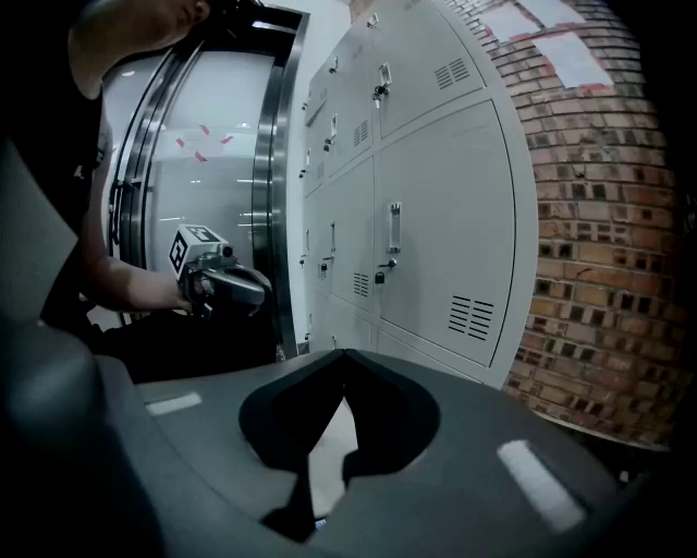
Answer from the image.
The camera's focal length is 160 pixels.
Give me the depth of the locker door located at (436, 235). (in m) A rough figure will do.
0.28 meters
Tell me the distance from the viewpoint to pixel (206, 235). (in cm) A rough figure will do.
24 centimeters
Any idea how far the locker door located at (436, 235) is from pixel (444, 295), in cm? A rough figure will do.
11 centimeters
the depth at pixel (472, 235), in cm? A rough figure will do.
23 centimeters
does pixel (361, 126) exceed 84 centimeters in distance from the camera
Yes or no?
No
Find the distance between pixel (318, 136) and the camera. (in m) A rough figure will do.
0.69 meters
